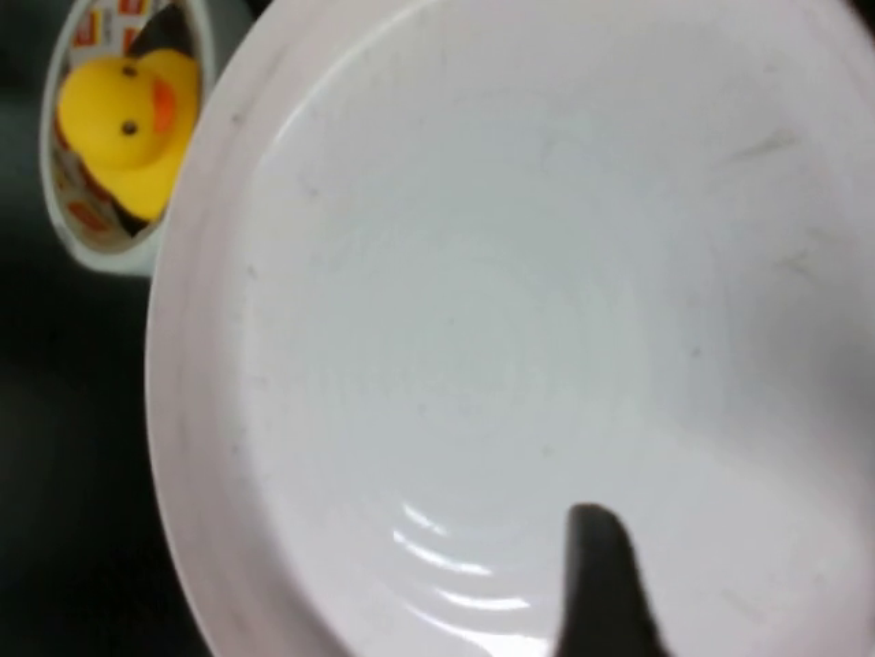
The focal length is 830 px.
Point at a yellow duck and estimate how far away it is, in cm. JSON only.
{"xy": [126, 110], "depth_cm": 22.0}
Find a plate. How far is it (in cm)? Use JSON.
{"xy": [509, 263], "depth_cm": 18.5}
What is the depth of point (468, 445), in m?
0.189
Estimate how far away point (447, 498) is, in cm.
19.2
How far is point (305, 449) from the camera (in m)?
0.221
